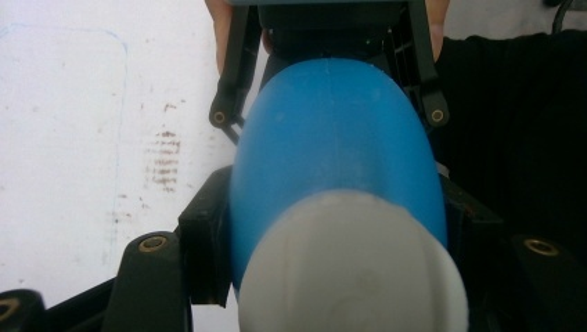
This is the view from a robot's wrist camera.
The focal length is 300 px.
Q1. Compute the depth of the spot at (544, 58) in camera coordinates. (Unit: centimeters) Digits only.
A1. 35.9

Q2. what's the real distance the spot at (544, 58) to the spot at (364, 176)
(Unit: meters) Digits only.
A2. 0.431

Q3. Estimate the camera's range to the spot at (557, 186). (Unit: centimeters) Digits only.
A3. 30.9

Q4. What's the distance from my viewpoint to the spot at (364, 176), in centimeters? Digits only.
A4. 6.6

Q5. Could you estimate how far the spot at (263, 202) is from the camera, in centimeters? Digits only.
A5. 7.0

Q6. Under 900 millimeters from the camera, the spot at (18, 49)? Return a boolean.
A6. true

